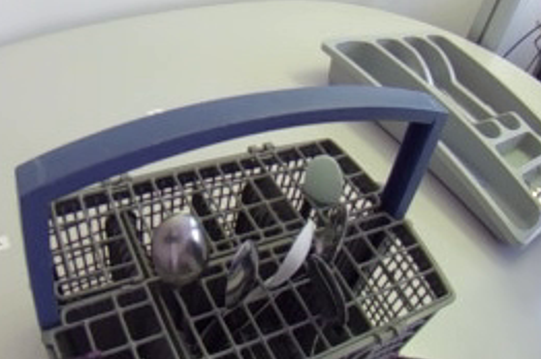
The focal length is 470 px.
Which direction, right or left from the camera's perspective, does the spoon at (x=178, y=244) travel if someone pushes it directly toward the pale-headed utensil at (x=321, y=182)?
right

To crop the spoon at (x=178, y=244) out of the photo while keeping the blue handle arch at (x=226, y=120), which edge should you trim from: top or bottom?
bottom

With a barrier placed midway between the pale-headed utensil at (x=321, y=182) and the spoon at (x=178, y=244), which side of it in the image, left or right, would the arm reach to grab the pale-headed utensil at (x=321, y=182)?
right

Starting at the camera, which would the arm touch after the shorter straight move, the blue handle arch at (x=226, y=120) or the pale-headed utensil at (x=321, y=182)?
the blue handle arch

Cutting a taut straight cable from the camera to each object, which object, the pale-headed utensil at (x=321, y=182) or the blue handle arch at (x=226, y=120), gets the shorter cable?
the blue handle arch

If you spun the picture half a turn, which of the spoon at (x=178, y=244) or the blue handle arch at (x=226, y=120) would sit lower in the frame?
the blue handle arch

